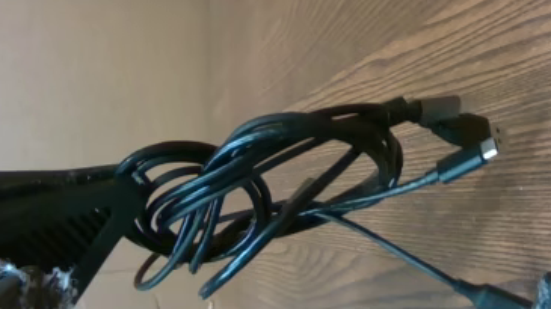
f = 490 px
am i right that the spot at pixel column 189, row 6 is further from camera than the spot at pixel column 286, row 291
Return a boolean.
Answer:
true
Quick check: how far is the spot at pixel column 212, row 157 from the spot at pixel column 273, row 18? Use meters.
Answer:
~0.471 m
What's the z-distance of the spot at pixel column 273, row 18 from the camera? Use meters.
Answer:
~0.645 m
